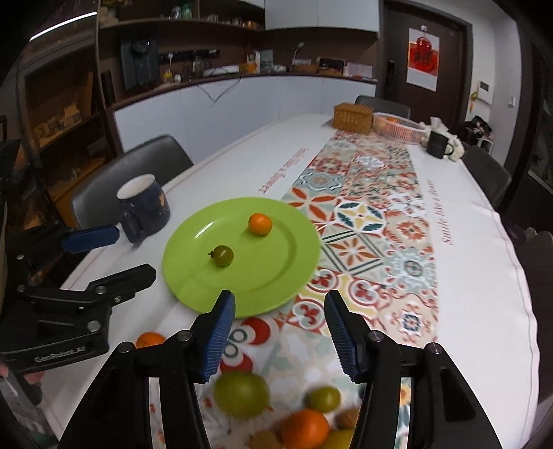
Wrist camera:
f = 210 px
[request] A cursor meant for the dark mug located at <144, 206> was placed on the green fruit located at <242, 395> by mistake. Which direction, as seen in this photo, corrects it: right or left?
[reply] Left
[request] Held up at the same distance, which would hide a smaller area of the wall behind it, the green plate located at <271, 267> or the orange located at <260, 225>?
[reply] The orange
[request] If one were laid flat on top of the other, which could end up completely hidden from above, the green plate located at <271, 267> or the orange located at <260, 225>?
[reply] The orange
[request] If the screen darkens row by row starting at the top, which of the orange located at <260, 225> or the green fruit located at <242, 395> goes dark first?
[reply] The orange
[request] Using pixel coordinates with the origin at the top-left corner, does the green fruit located at <242, 395> have a smaller x value than the dark mug located at <144, 206>?
[reply] No
